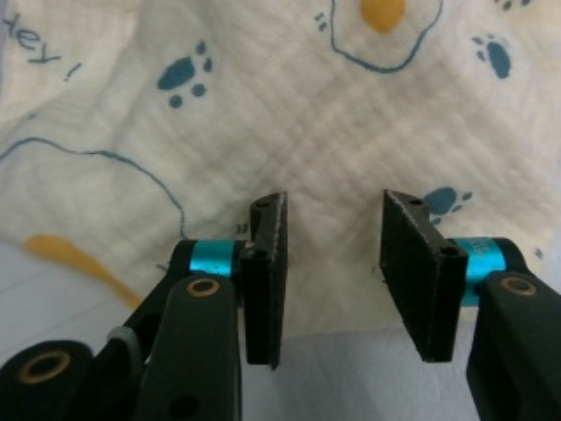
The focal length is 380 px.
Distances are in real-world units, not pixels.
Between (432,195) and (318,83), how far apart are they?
42mm

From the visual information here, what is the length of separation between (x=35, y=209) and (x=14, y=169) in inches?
0.64

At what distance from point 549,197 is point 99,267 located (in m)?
0.13

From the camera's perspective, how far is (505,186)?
3.77 inches

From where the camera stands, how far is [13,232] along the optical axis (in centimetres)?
13.3

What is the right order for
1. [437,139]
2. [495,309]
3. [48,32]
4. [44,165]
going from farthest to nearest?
[48,32], [44,165], [437,139], [495,309]

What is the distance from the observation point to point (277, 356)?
79 mm

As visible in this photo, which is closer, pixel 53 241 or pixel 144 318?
pixel 144 318

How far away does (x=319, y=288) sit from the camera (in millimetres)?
98

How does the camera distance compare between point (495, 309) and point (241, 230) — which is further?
point (241, 230)

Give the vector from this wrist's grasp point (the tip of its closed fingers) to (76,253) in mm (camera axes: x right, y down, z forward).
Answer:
(-79, 7, 13)

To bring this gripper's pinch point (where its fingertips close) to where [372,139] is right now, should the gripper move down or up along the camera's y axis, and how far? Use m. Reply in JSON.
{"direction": "up", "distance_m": 0.025}

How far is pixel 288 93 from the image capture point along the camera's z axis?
0.327ft

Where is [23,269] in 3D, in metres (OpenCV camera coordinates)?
(-0.084, 0.019, 0.128)

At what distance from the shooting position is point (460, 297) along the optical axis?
0.224 feet

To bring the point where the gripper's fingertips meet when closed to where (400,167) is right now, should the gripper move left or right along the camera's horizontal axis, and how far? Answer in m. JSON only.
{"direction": "right", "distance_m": 0.018}

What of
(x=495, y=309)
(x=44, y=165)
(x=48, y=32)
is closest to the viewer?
(x=495, y=309)

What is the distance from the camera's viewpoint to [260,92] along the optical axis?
0.330 ft

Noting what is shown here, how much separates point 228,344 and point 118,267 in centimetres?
6.3

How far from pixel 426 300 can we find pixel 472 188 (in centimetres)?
4.0

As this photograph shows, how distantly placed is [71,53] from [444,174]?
5.49 inches

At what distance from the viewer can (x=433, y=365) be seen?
105 millimetres

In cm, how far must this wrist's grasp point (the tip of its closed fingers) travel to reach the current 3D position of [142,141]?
6.1

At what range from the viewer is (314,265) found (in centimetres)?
10.0

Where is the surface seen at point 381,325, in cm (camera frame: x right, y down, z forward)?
(3.0, 3.4, 11.0)

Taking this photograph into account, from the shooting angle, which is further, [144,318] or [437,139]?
[437,139]

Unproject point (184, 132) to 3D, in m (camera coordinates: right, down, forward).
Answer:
(-0.027, -0.022, 0.110)
